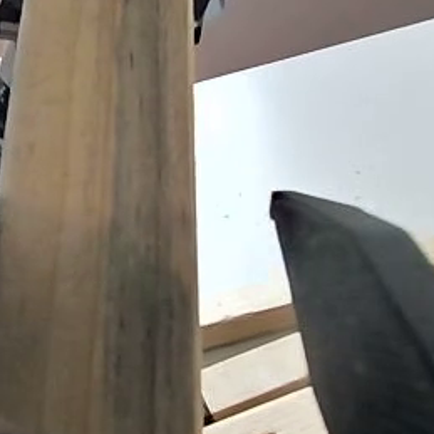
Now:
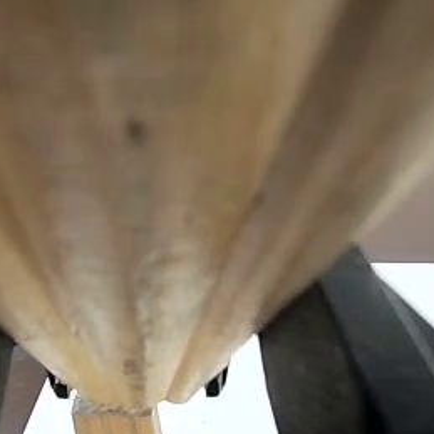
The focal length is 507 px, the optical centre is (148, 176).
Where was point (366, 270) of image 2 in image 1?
on the gripper
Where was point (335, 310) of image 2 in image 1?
on the gripper
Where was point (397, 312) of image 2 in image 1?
on the gripper
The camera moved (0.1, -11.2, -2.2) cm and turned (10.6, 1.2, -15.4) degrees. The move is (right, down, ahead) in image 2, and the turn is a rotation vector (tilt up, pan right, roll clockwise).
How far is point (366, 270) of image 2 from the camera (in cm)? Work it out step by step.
Same point in image 1: it moves with the camera, so can't triangulate
Depth ≈ 6.9 cm
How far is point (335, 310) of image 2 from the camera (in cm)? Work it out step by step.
Same point in image 1: it moves with the camera, so can't triangulate
Depth ≈ 6.4 cm
